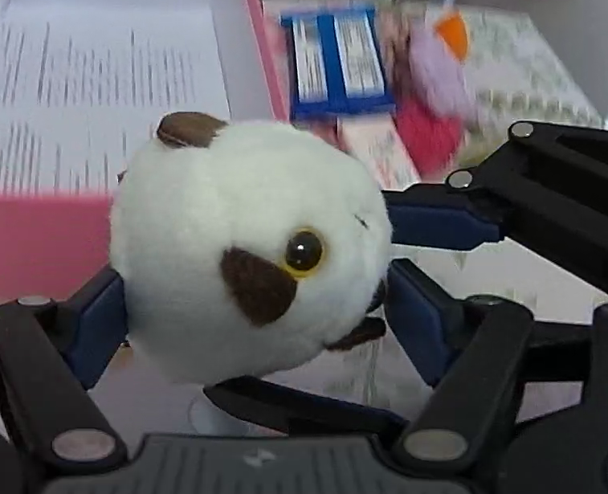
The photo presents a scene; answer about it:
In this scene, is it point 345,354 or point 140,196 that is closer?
point 140,196

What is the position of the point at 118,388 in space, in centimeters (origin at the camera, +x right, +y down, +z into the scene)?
(-9.9, 8.1, 31.4)

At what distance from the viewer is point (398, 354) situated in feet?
1.195

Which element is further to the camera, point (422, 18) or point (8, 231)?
point (422, 18)

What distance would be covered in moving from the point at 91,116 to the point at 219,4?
14.3cm

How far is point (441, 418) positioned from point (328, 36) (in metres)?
0.453

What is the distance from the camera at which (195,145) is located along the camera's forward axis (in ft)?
0.417

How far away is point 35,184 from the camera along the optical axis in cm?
36.4

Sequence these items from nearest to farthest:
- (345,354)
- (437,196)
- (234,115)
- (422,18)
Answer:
(437,196)
(345,354)
(234,115)
(422,18)

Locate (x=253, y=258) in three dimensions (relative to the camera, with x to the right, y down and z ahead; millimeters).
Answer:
(-10, 2, 119)

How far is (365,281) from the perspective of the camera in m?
0.129

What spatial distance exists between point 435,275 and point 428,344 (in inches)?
11.60

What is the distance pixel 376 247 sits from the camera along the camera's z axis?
13.2cm

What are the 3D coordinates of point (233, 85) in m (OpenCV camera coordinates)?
(-0.050, -0.115, 0.415)

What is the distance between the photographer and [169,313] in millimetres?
126

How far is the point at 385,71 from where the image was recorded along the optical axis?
0.478 m

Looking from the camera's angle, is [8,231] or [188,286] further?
[8,231]

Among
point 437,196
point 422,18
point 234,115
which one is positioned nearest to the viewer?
point 437,196

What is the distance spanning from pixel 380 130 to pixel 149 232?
338 millimetres

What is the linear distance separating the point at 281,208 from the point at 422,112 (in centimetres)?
34.2

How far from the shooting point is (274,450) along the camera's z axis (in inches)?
2.56

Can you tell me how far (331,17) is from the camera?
0.493 meters

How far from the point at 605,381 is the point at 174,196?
0.089 meters
